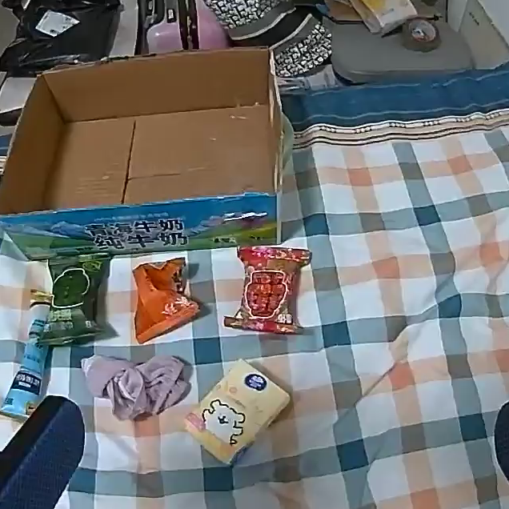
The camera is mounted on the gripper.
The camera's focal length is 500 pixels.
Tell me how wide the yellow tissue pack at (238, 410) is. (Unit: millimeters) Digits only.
67

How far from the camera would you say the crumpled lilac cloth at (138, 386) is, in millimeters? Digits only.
478

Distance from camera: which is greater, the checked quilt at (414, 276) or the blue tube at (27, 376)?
checked quilt

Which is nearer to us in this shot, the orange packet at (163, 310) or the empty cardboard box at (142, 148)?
orange packet

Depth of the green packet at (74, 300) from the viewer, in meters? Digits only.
0.520

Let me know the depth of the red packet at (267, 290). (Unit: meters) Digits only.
0.548

